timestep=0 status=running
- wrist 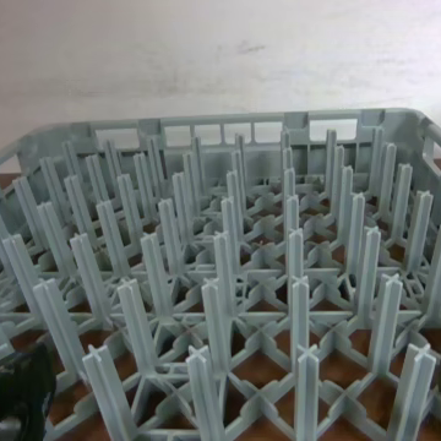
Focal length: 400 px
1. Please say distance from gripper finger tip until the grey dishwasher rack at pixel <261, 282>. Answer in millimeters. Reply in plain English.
The separation between the fingertips and the grey dishwasher rack at pixel <261, 282> measures 249 mm.
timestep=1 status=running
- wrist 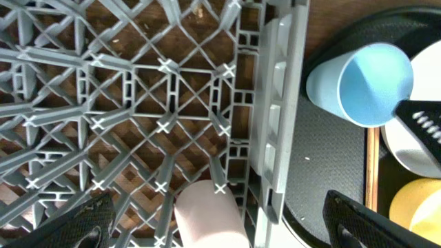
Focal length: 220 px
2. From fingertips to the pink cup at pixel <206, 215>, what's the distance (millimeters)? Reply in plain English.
The separation between the fingertips and the pink cup at pixel <206, 215> measures 135 mm.
